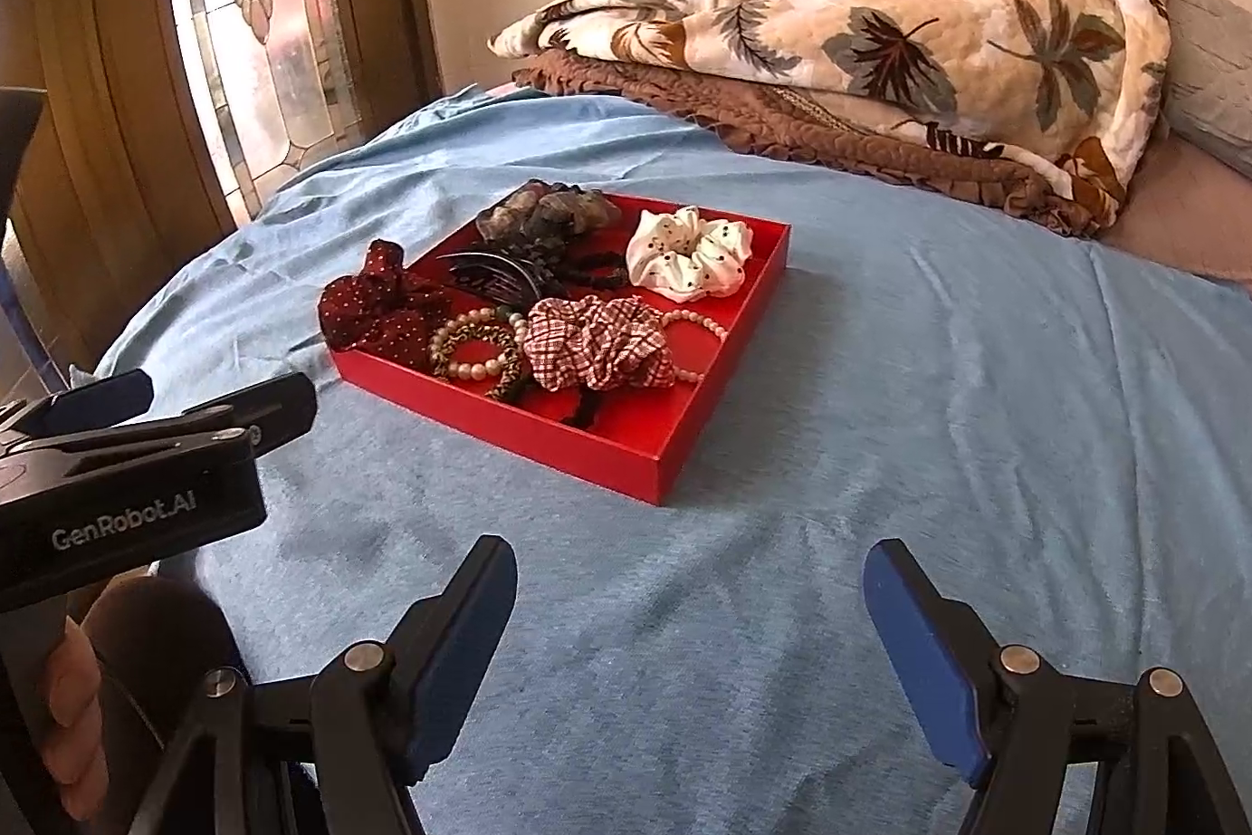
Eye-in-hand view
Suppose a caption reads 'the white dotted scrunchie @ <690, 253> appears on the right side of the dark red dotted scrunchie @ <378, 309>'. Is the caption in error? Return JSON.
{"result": "no"}
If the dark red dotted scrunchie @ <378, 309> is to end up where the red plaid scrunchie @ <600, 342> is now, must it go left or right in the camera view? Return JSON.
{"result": "right"}
